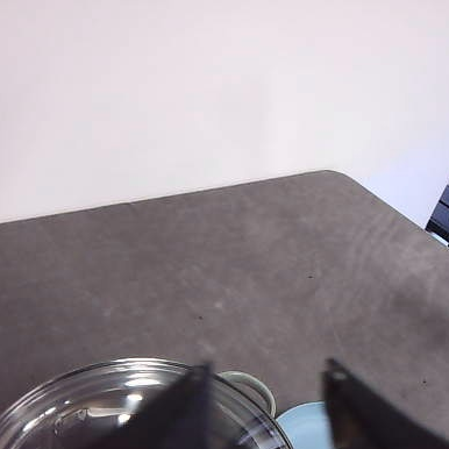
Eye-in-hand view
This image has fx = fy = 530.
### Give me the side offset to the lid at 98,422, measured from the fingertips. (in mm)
137 mm left

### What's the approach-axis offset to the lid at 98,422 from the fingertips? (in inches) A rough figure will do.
Around 10 in

